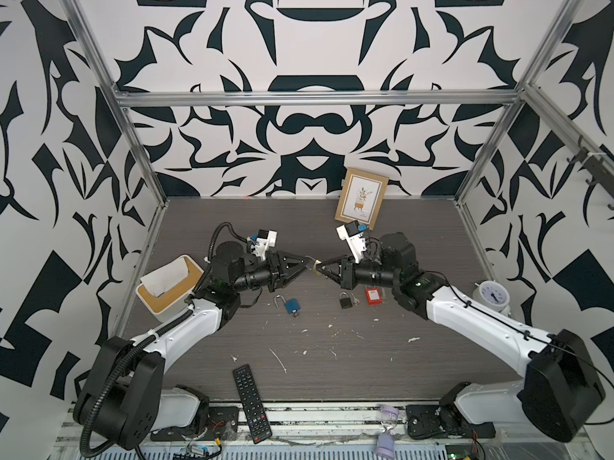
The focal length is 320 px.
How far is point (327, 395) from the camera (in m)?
0.80
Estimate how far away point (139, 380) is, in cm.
42.4
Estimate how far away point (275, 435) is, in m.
0.74
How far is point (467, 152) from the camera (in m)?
1.14
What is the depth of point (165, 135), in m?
1.06
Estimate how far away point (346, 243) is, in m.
0.71
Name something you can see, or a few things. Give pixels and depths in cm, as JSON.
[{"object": "black padlock", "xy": [345, 301], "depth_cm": 96.3}, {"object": "red padlock", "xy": [373, 296], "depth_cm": 96.1}, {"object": "black remote control", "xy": [260, 426], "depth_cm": 73.6}, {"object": "white alarm clock", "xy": [492, 294], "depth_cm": 94.8}, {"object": "purple hourglass", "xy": [385, 443], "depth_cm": 71.3}, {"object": "blue padlock", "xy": [292, 306], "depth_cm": 95.2}]
